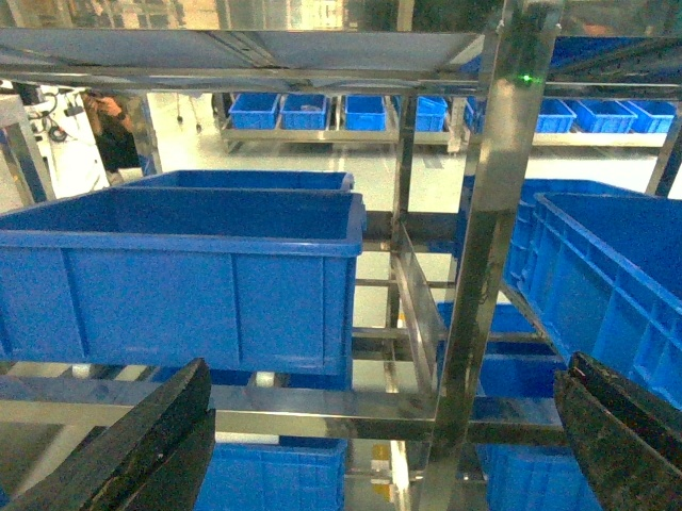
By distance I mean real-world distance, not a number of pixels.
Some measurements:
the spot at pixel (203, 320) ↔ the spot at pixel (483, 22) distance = 40.7 cm
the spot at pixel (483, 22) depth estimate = 27.5 cm
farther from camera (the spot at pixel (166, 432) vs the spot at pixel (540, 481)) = the spot at pixel (540, 481)
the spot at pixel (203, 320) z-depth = 50.1 cm
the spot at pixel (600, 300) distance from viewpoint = 47.2 cm
